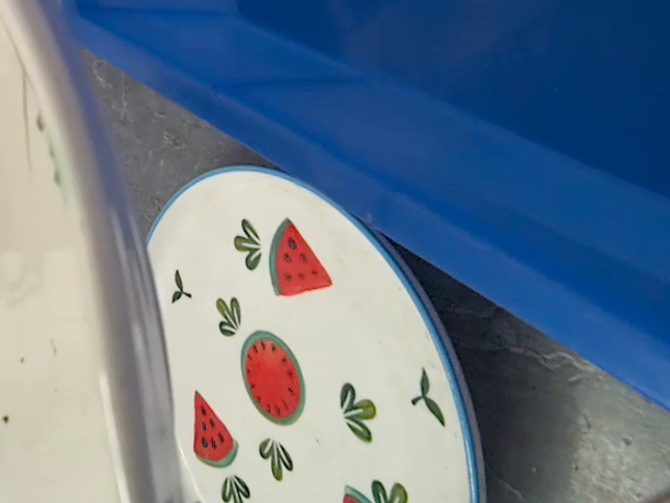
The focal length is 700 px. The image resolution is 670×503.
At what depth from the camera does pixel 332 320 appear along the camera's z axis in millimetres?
308

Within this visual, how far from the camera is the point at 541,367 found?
0.930ft

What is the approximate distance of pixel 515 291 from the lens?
6.89 inches

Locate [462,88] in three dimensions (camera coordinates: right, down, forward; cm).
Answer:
(4.4, -5.7, 27.1)

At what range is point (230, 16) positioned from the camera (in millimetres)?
334

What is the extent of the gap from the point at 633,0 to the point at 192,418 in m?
0.271

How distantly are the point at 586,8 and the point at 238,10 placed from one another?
0.522ft

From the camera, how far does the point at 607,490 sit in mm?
277

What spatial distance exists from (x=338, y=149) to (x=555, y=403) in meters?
0.130

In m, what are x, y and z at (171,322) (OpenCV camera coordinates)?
(-0.090, 0.036, 0.381)

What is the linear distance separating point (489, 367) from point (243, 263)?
0.113 meters

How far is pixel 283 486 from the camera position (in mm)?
344

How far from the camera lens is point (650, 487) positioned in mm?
269

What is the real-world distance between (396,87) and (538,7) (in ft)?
0.192

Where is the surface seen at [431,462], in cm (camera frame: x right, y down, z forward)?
(3.1, 7.1, 28.7)

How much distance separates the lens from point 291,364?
1.075 feet

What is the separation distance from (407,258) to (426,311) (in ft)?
0.163

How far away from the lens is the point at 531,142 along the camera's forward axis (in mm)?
259
